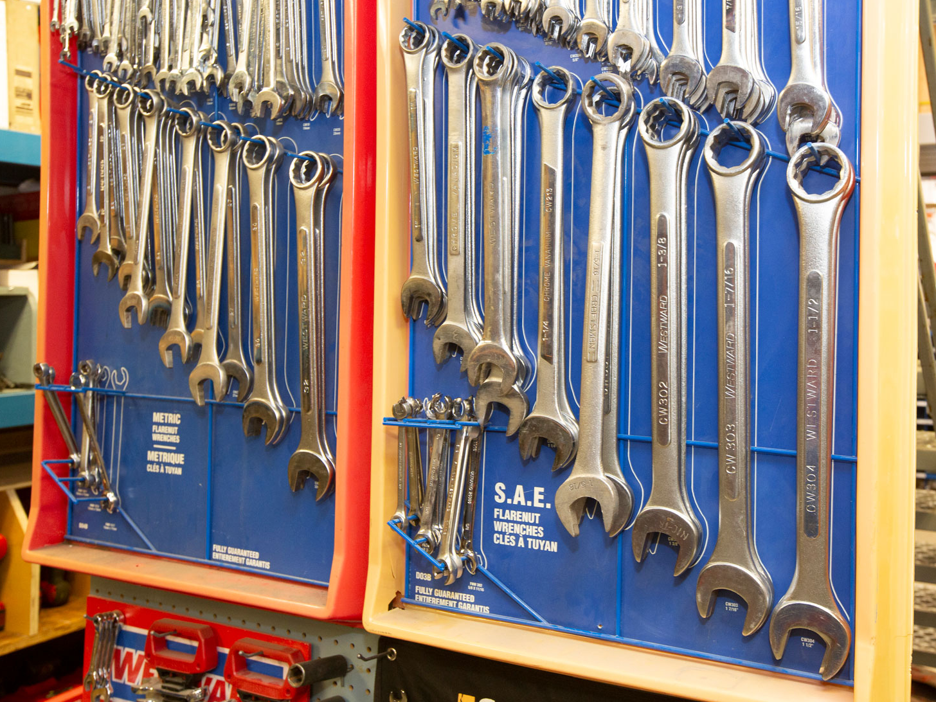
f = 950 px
In this image, is the wrench jaw at (x=814, y=623) narrower than 20 cm? Return a boolean.
true
how long is the open-end wrench at (x=814, y=409)
51 cm
Please tell me the depth of the open-end wrench at (x=814, y=409) as seen from the camera.
91 cm
